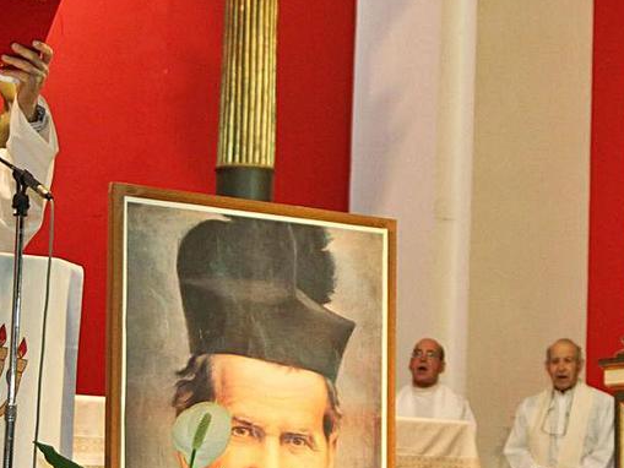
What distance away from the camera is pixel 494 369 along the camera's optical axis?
10086 millimetres

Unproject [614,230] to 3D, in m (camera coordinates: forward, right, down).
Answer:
(10.12, 1.68, -0.02)

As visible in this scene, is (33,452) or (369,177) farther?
(369,177)

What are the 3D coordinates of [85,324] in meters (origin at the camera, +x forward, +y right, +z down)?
(9.32, -1.14, 0.46)

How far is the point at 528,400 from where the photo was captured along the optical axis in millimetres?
9195

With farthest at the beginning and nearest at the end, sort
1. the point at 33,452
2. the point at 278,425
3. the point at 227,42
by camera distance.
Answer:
the point at 227,42, the point at 278,425, the point at 33,452

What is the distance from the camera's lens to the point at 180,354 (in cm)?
416

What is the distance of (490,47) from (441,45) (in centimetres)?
31

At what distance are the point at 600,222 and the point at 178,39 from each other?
253 centimetres

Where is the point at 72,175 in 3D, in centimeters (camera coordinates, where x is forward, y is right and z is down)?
(938, -121, -29)

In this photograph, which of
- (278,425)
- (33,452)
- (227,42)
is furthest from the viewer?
(227,42)

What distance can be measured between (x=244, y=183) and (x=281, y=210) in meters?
4.36

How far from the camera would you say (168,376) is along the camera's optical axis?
413cm

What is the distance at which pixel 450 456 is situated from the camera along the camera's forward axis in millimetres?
7027

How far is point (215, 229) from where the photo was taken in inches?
168

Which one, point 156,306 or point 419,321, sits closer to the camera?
point 156,306

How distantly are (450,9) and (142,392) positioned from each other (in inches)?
257

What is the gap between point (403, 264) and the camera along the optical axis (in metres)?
10.2

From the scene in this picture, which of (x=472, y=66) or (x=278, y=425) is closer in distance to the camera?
(x=278, y=425)

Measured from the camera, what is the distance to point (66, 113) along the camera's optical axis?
371 inches

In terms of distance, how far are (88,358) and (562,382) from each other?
7.76 ft

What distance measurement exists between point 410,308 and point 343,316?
227 inches

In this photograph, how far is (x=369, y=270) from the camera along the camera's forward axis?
14.7 ft
